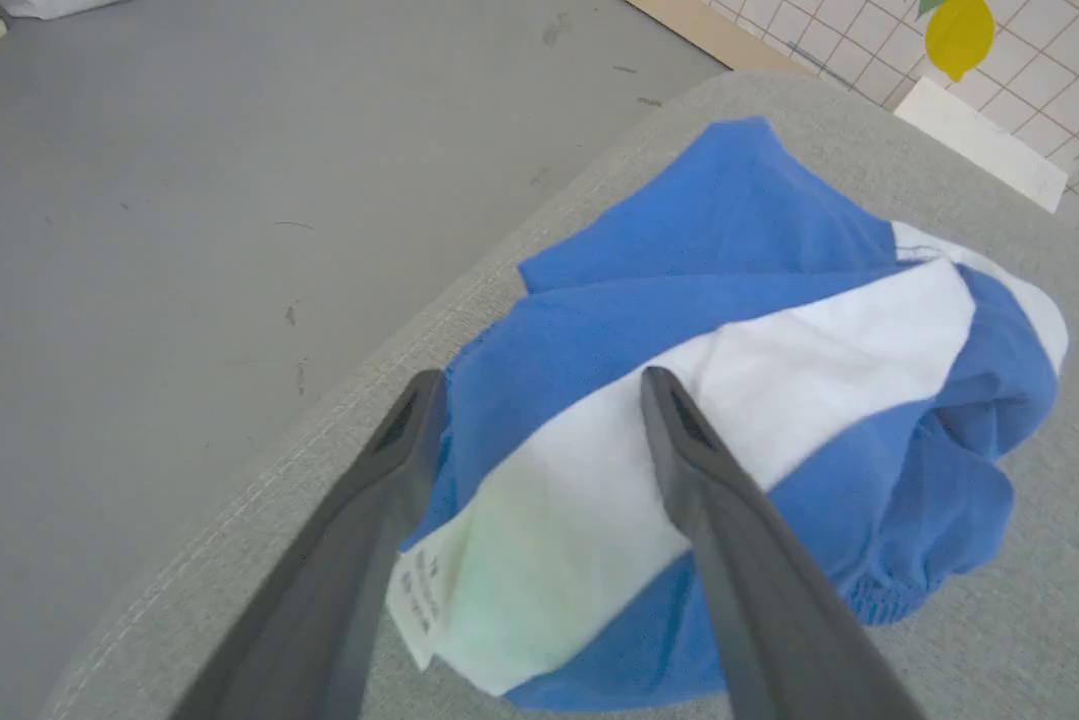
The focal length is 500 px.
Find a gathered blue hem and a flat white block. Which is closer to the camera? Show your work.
Gathered blue hem: at (879, 603), depth ≈ 14.3 cm
Flat white block: at (980, 142), depth ≈ 61.0 cm
Compare the depths: 14.3 < 61.0
Closer: gathered blue hem
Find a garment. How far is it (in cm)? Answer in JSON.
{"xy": [742, 305], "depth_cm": 13.3}
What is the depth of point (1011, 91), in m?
0.57
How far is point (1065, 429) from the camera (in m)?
0.19
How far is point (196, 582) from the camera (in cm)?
18.3
